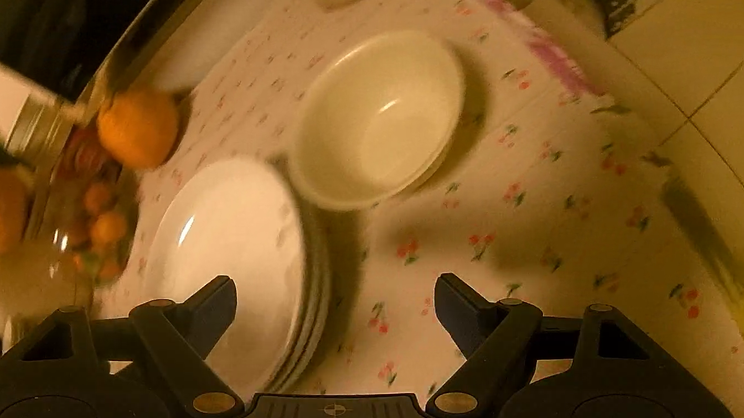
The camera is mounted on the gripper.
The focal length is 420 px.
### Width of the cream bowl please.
about 11.4 centimetres

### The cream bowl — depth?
about 26.9 centimetres

